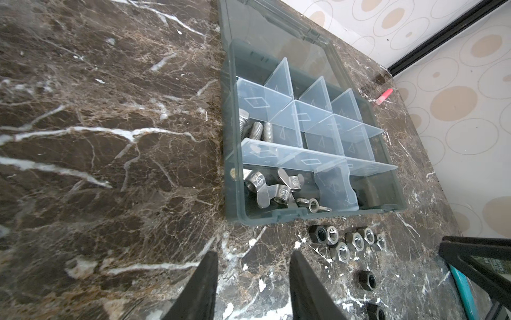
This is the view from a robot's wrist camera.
(1) If the black hex nut at x=366, y=277 were dragged vertically to the bottom of the photo, would the bottom-right quarter contain it?
Solution: Yes
(2) Which appears later when sweeping across the photo from left to right, the black hex nut at x=366, y=277 or the silver screw at x=256, y=131?
Solution: The black hex nut
